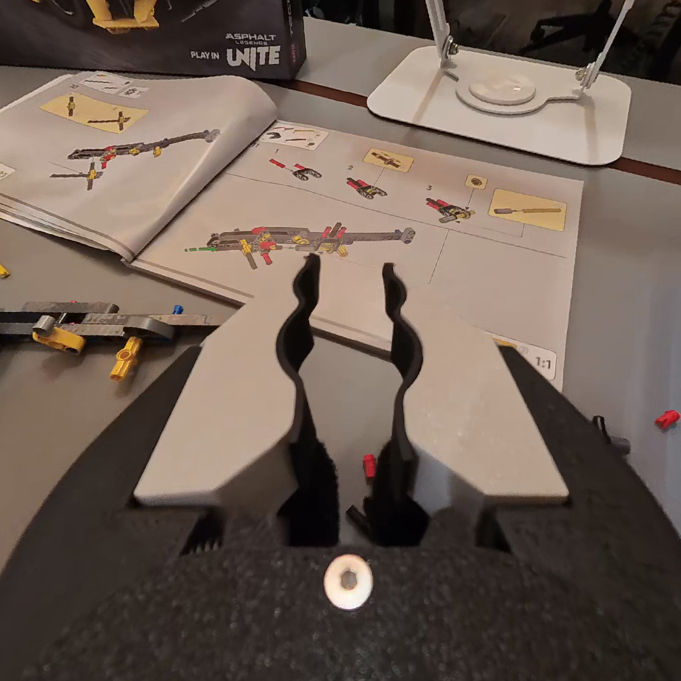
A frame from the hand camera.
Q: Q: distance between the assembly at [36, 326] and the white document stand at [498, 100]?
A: 15.3 inches.
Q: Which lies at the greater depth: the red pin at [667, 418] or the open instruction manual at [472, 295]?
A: The open instruction manual.
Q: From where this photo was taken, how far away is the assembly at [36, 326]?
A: 8.1 inches.
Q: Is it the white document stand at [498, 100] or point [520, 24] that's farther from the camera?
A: Point [520, 24].
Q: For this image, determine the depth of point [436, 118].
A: 13.3 inches.
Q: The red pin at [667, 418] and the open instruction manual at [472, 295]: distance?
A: 4.4 inches.
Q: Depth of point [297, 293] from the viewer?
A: 4.5 inches.
